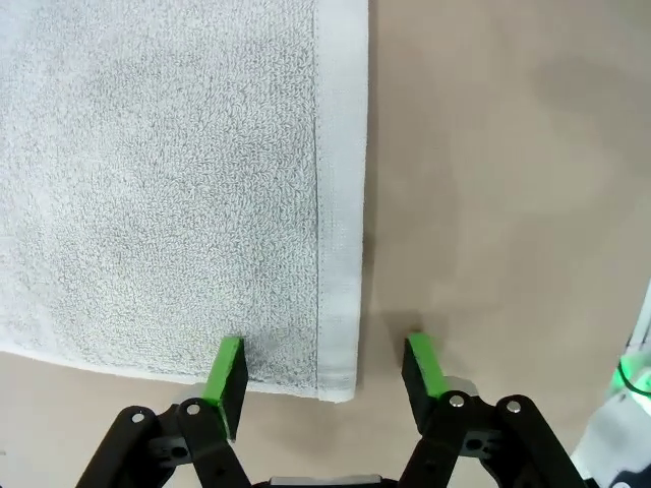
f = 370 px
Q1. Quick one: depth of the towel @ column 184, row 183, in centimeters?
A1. 12.9 centimeters

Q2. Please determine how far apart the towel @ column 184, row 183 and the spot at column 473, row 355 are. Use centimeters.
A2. 13.9 centimeters

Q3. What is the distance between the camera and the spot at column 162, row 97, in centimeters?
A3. 11.8 centimeters

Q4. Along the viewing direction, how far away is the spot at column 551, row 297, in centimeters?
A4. 13.8 centimeters

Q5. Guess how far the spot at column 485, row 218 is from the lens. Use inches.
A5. 5.1 inches

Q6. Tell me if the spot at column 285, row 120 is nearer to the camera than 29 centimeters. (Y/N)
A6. Y

